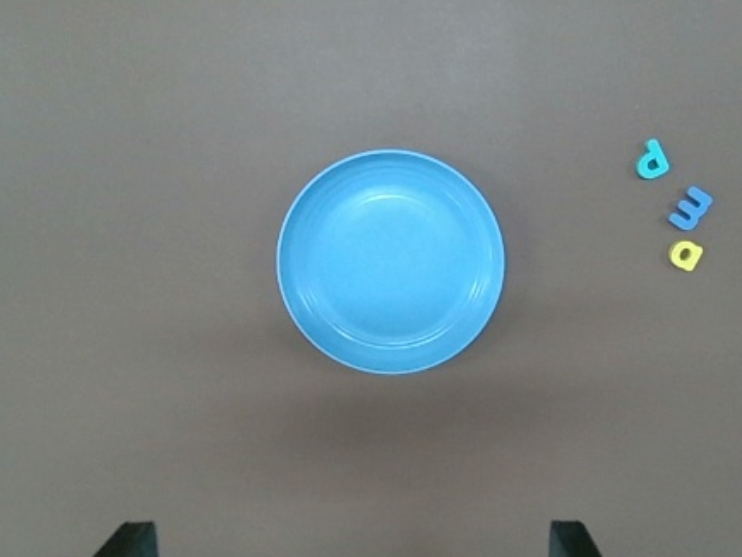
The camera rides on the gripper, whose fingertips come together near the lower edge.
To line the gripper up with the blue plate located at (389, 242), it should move 0.00 m right and 0.06 m up.
